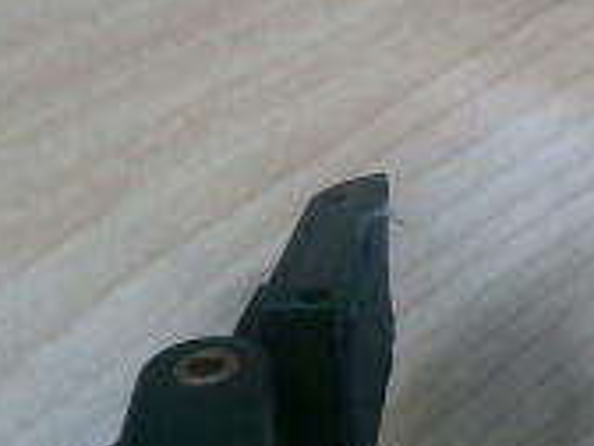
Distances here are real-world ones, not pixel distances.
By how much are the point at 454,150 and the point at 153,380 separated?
8.1 centimetres

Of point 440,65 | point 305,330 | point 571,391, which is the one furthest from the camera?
point 440,65

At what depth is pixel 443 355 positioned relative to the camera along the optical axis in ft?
0.389

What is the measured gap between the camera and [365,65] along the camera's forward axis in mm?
149

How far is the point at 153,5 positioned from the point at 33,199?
0.047 meters

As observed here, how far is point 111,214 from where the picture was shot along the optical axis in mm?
140

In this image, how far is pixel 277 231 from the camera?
0.133 m

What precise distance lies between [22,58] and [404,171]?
79mm

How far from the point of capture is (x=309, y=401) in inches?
3.00

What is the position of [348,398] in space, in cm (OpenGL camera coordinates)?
(0.5, -1.7, -7.5)

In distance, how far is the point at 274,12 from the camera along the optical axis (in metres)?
0.158

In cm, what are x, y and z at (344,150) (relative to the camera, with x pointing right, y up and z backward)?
(0.9, 1.3, -14.0)

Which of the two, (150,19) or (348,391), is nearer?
(348,391)

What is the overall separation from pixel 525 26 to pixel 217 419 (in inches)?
4.43

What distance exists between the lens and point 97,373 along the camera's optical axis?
0.414 ft

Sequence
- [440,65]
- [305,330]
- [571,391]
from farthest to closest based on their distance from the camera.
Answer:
1. [440,65]
2. [571,391]
3. [305,330]

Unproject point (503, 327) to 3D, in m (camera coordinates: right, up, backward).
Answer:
(0.033, -0.017, -0.119)

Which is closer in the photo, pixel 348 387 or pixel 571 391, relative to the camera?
pixel 348 387

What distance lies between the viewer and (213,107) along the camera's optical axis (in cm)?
14.8

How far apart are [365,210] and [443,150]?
0.049m

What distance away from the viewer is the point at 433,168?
0.445 ft
